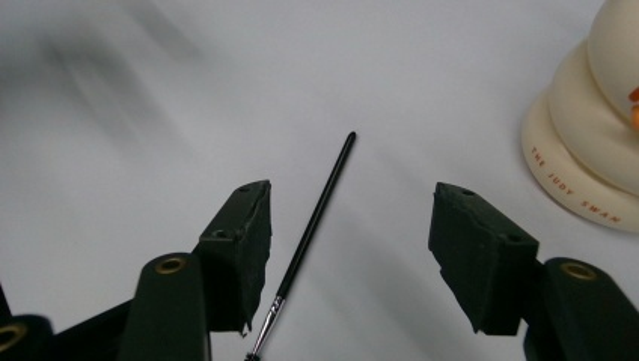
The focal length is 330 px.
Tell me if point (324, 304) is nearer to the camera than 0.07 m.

no

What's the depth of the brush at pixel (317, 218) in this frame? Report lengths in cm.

Approximately 20 cm.

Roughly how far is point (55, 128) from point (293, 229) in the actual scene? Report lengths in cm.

That's roughly 22 cm.

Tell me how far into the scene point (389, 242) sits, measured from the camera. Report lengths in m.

Close to 0.19 m.

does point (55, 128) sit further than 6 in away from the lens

yes

